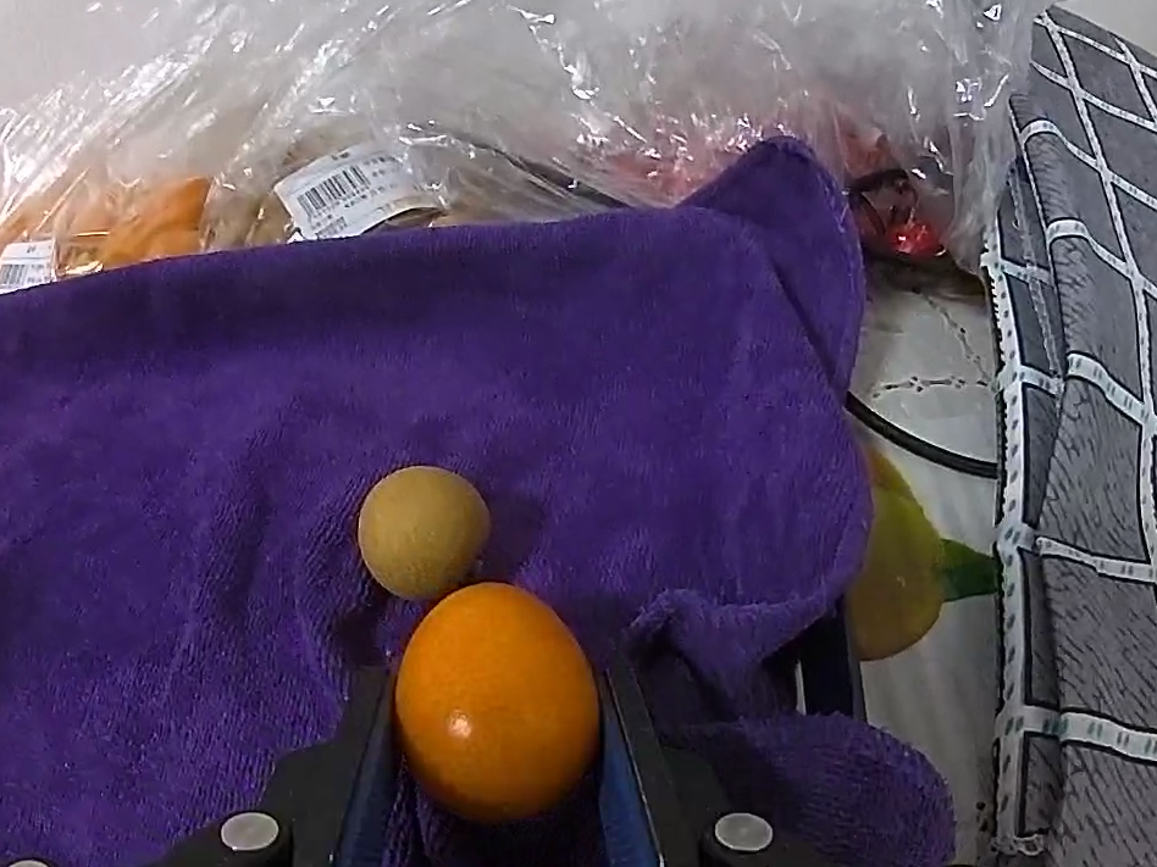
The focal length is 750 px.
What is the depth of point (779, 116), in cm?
19.0
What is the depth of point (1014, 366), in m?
0.146
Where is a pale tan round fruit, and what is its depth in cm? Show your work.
Location: (421, 529)
Edges: (389, 592), (450, 471)
Span in the image = √((450 − 389)² + (592 − 471)²) = 136 px
Physical span ≈ 2.7 cm
Distance = focal length × physical span ÷ span in the image = 750 × 2.7 ÷ 136 = 14.9 cm
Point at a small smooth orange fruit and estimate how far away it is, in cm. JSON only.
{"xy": [497, 718], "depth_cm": 10.2}
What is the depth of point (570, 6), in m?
0.220
